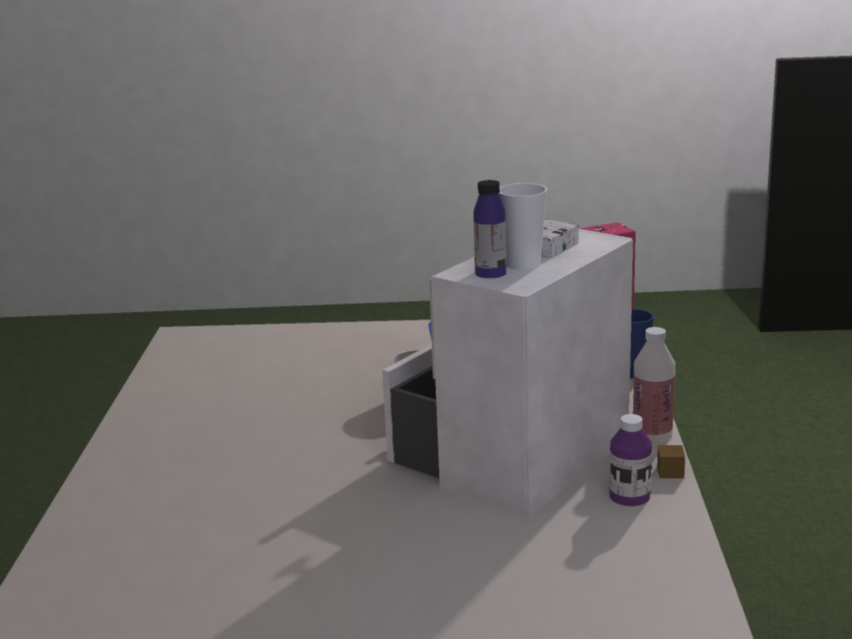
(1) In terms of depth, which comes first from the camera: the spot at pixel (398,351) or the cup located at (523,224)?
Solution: cup located at (523,224)
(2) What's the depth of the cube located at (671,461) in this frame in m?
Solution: 1.81
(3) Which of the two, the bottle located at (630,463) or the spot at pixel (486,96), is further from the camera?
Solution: spot at pixel (486,96)
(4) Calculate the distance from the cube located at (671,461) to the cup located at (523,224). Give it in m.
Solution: 0.43
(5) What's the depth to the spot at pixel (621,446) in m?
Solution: 1.73
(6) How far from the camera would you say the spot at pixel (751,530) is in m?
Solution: 3.19
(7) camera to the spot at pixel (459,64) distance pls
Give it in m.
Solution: 4.52
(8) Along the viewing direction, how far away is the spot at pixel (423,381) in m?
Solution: 1.89
